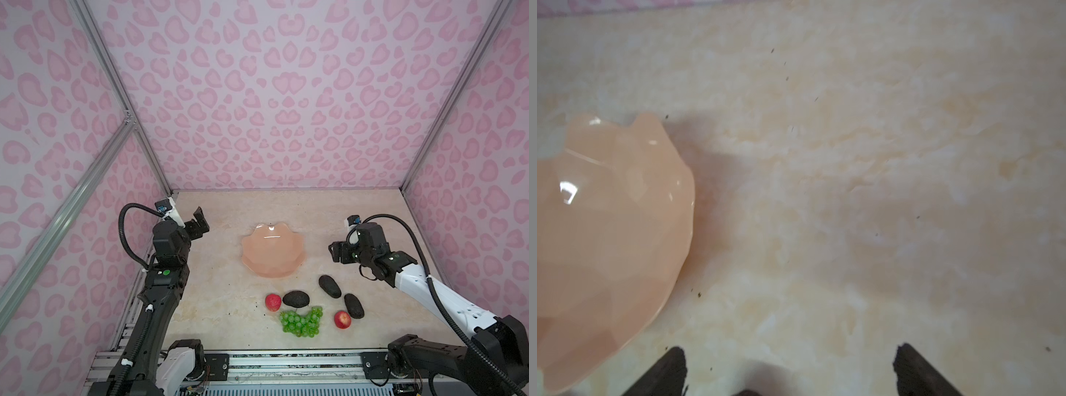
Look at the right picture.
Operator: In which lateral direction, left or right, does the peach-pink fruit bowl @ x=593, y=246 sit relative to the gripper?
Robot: left
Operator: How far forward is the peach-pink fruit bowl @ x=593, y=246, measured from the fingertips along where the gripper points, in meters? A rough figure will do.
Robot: about 0.19 meters
